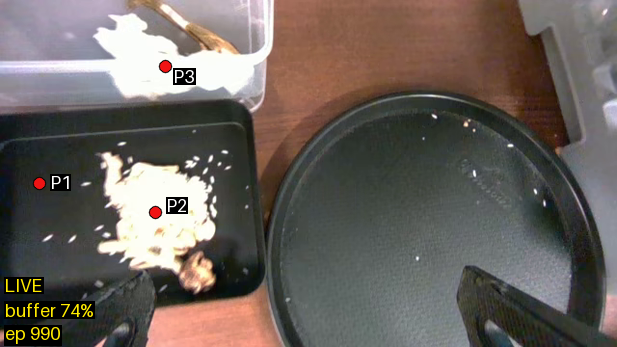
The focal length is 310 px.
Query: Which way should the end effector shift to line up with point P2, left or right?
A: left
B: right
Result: A: left
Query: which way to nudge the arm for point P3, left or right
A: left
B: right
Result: A: left
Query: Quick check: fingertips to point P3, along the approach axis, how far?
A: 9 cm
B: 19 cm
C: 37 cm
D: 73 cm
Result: B: 19 cm
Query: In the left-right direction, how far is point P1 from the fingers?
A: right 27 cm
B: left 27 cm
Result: B: left 27 cm
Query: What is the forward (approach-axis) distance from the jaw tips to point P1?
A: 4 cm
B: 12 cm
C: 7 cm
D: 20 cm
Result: D: 20 cm
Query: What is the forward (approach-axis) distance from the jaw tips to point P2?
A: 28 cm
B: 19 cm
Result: B: 19 cm
